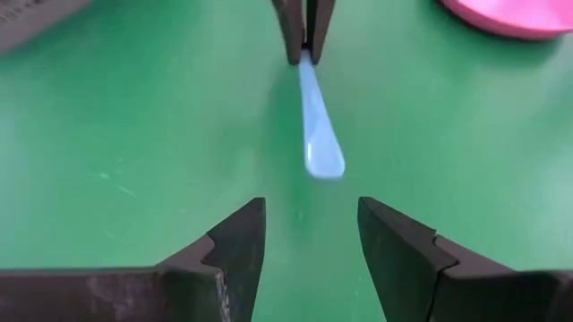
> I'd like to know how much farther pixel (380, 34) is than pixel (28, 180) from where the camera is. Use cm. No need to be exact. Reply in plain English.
The camera's distance to pixel (380, 34) is greater than its distance to pixel (28, 180) by 12 cm.
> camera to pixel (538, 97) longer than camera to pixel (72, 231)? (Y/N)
Y
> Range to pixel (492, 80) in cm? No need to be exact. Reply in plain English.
The range from the camera to pixel (492, 80) is 31 cm.
